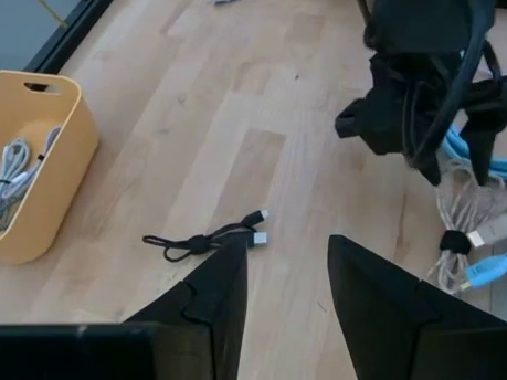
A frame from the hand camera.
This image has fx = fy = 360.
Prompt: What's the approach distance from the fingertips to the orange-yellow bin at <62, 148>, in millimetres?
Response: approximately 255 mm

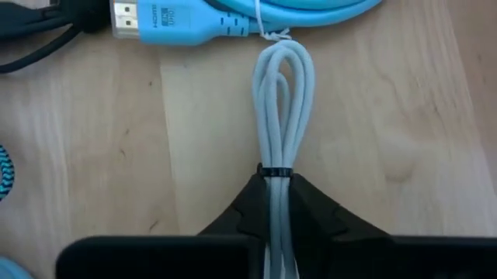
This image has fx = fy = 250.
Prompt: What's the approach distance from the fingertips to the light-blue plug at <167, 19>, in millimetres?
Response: approximately 18 mm

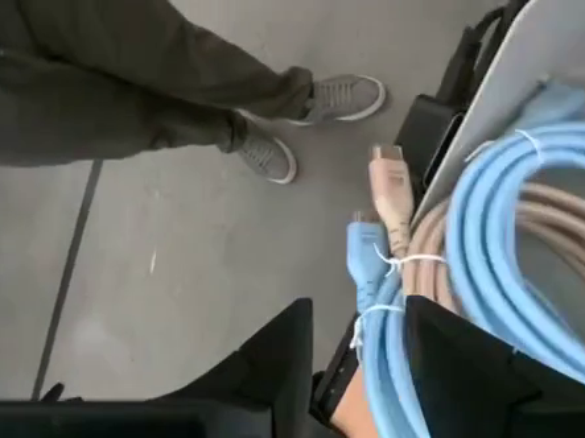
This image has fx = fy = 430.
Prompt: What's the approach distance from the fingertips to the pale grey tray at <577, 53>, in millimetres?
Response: approximately 144 mm

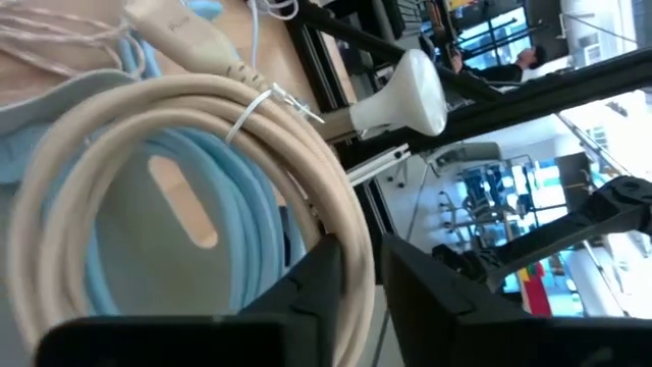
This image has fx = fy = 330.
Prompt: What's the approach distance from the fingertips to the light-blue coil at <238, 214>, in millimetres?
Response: approximately 22 mm

